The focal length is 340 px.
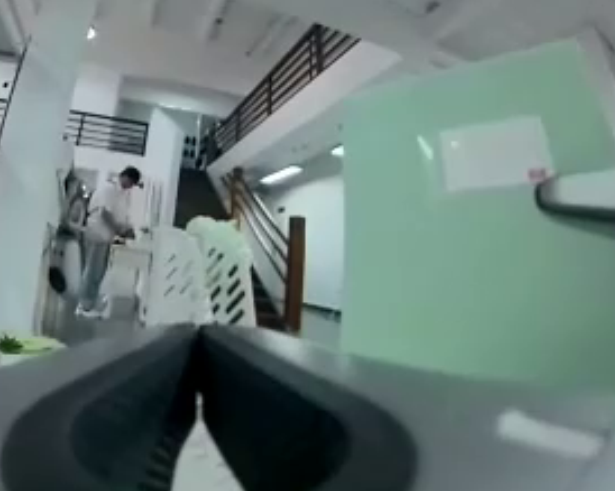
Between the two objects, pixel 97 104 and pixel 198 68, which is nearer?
pixel 97 104

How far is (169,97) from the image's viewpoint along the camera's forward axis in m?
6.72

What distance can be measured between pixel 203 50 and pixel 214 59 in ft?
1.17

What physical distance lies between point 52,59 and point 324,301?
468.2 cm

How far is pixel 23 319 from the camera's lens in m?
1.00

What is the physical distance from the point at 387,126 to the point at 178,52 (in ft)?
26.47

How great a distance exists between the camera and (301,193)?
5.65 metres

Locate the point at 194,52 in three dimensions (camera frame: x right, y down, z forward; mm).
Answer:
(-2455, -4500, 6725)

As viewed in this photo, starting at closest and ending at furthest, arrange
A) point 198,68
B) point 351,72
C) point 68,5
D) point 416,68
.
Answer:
point 68,5, point 416,68, point 351,72, point 198,68

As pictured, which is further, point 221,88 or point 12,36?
point 221,88

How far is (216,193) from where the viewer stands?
18.952 feet

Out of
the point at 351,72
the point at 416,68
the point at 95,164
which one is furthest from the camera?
the point at 95,164

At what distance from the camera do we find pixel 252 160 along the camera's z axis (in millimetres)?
5037

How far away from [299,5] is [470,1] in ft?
3.96

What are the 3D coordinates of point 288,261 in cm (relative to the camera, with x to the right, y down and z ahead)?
(-19.8, 16.9, 372.9)

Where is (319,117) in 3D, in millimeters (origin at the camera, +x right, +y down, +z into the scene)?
(183, -1373, 3607)

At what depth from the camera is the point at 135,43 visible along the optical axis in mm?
5922

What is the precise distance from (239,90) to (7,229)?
7.49 m

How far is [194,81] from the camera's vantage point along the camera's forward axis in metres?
6.79

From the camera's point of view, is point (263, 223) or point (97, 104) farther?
point (97, 104)

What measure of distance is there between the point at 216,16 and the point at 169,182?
4.84 metres

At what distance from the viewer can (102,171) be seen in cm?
544.3

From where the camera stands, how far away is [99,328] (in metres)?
2.62
